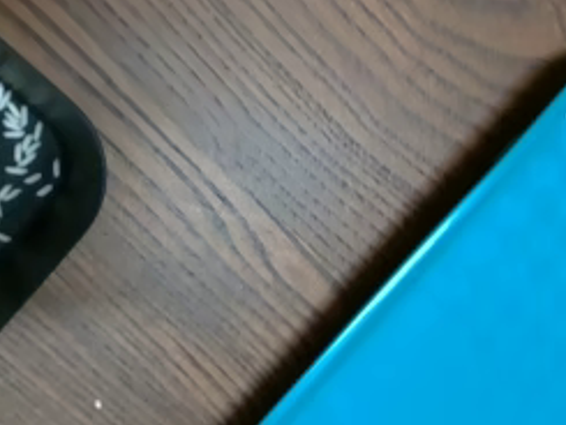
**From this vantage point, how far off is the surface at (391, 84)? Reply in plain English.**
The distance from the camera to the surface at (391, 84) is 0.277 meters.

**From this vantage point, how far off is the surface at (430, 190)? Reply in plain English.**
The distance from the camera to the surface at (430, 190) is 0.289 meters.

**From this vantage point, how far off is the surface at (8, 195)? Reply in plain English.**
The distance from the camera to the surface at (8, 195) is 0.235 meters.

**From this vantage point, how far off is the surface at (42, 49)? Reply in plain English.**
The distance from the camera to the surface at (42, 49) is 0.236 meters.

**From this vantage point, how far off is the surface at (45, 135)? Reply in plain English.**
The distance from the camera to the surface at (45, 135) is 0.237 meters.

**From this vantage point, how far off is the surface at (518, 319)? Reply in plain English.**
The distance from the camera to the surface at (518, 319) is 0.308 meters.

